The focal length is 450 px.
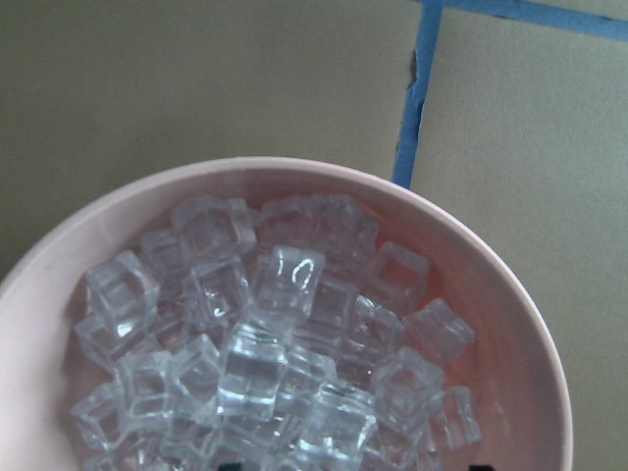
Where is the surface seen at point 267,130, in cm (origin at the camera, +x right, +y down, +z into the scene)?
(-2.4, -5.3, 23.1)

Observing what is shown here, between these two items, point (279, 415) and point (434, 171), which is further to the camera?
point (434, 171)

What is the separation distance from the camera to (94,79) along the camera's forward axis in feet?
0.74

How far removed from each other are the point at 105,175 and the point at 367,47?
147 millimetres

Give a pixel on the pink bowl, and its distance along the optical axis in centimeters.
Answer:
[510,294], 14.4 centimeters

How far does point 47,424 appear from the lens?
0.18 meters

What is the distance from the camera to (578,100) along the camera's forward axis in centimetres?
23.6

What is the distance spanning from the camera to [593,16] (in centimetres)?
23.1

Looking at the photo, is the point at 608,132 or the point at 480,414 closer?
the point at 480,414

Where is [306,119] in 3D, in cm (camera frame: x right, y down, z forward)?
(-0.4, -5.9, 23.1)

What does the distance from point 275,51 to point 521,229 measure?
0.519 feet

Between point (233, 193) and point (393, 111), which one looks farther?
point (393, 111)

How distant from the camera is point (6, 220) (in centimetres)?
23.1

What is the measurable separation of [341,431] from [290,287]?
5.5 centimetres

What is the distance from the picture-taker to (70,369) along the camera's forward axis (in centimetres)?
19.2

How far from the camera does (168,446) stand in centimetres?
18.4

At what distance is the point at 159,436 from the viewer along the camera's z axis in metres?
0.18

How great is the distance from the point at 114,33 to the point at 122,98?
0.102 feet
